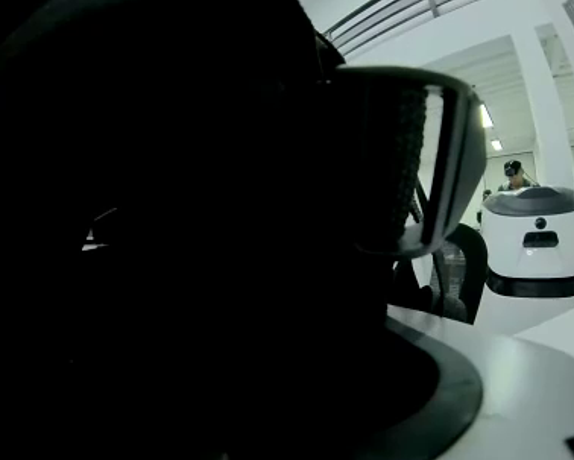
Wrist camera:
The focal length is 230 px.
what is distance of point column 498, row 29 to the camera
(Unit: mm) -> 950
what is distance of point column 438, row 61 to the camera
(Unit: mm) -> 1504
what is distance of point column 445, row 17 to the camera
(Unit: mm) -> 1252
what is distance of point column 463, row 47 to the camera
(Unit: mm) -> 1241
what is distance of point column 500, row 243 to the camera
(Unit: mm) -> 833
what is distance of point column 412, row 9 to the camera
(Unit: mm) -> 1602
